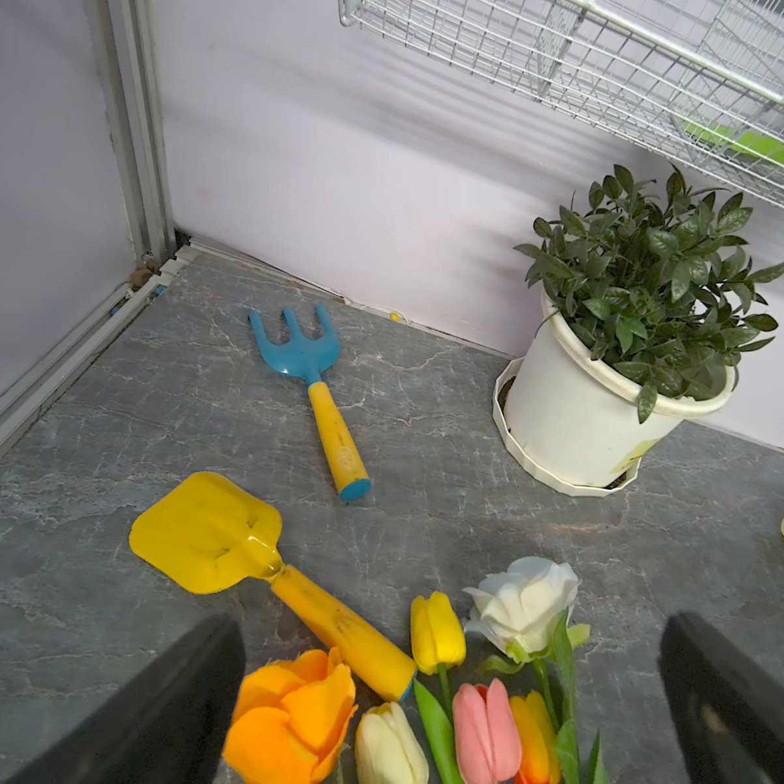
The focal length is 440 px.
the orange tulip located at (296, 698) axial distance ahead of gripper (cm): 6.2
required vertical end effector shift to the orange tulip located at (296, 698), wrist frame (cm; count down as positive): +13.2
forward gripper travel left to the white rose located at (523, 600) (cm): 12.5
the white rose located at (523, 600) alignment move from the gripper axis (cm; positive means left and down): (-5.0, +14.6)
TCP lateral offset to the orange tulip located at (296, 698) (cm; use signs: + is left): +7.0
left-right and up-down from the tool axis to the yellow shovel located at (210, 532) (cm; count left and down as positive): (+14.9, +11.6)
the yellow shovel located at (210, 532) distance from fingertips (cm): 24.0
